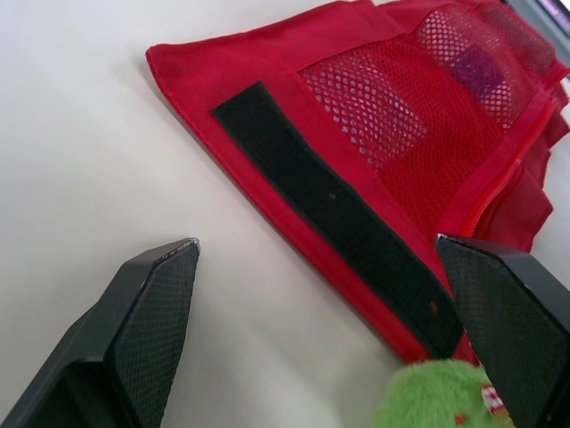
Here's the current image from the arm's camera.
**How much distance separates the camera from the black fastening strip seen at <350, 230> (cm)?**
approximately 12.3 cm

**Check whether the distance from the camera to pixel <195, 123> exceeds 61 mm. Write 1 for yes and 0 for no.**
1

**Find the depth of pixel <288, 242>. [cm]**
approximately 11.8 cm

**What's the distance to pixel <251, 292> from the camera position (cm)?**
approximately 10.4 cm

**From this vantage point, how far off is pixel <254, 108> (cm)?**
approximately 12.9 cm

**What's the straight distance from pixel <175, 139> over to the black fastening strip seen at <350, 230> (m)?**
approximately 0.067 m

